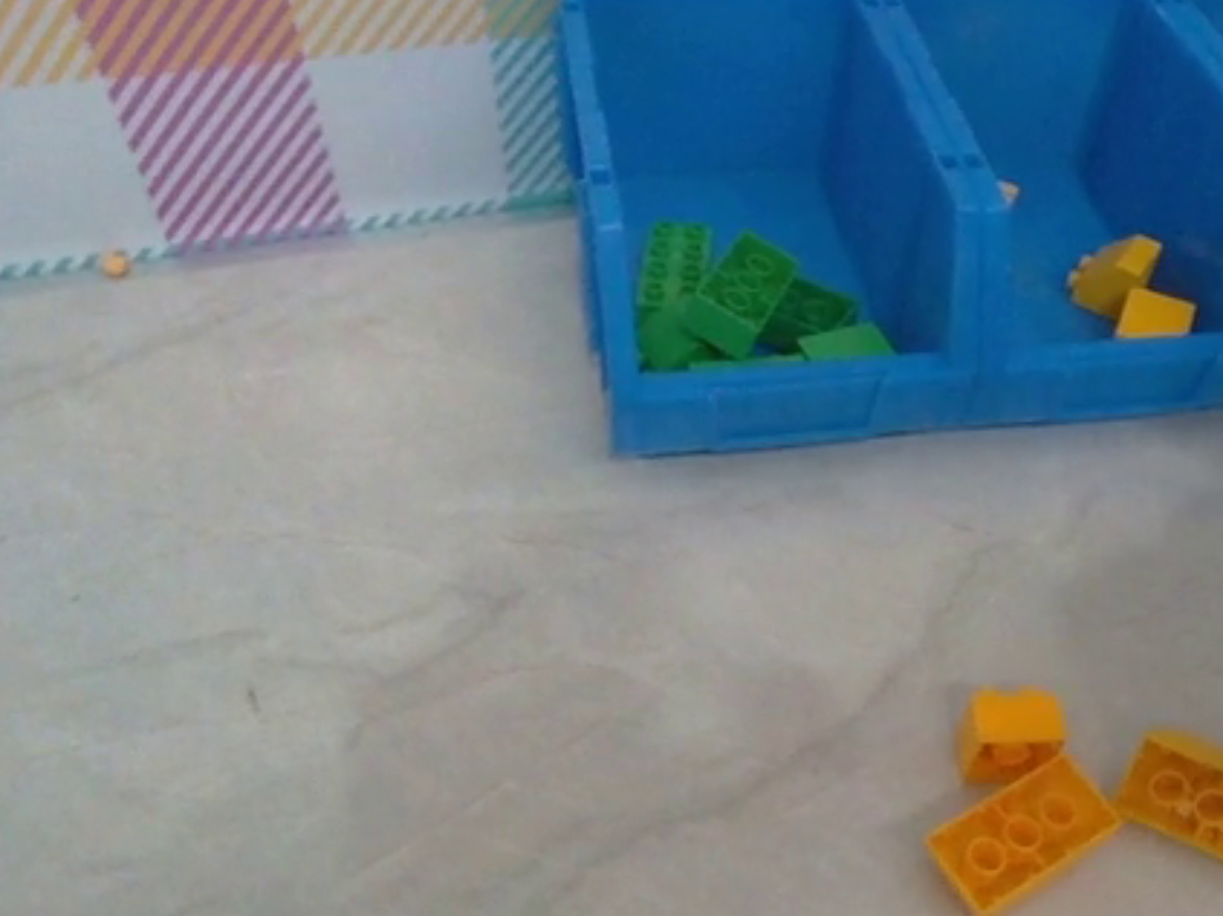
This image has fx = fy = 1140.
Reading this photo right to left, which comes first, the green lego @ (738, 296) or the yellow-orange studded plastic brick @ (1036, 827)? The yellow-orange studded plastic brick.
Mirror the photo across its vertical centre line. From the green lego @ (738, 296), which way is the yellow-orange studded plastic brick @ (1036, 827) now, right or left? Left.
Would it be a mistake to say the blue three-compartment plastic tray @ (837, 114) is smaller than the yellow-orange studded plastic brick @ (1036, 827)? Yes.
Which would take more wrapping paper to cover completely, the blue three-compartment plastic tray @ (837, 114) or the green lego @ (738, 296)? The blue three-compartment plastic tray.
